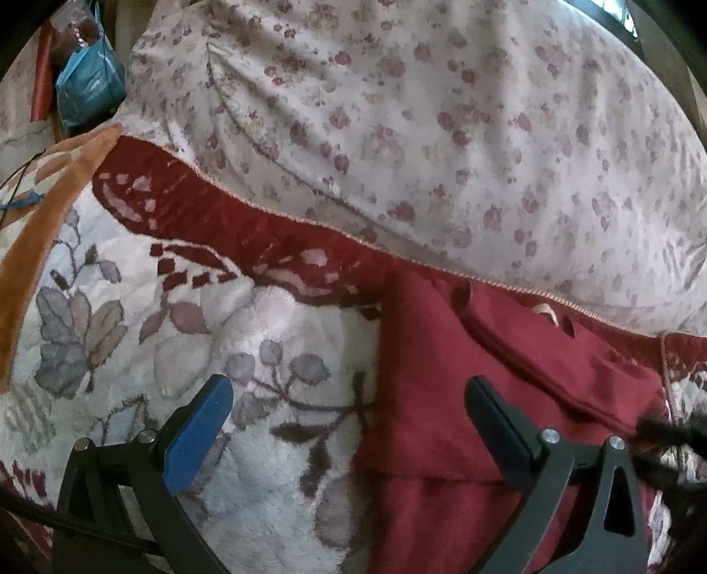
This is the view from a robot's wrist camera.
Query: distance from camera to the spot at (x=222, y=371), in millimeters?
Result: 161 millimeters.
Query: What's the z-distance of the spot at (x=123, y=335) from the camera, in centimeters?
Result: 18.1 centimeters.
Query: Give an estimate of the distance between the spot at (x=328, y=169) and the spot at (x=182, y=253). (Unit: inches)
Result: 7.8 inches.
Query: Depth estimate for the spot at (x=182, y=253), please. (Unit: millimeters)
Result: 266 millimeters.
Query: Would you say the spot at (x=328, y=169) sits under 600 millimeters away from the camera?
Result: Yes.
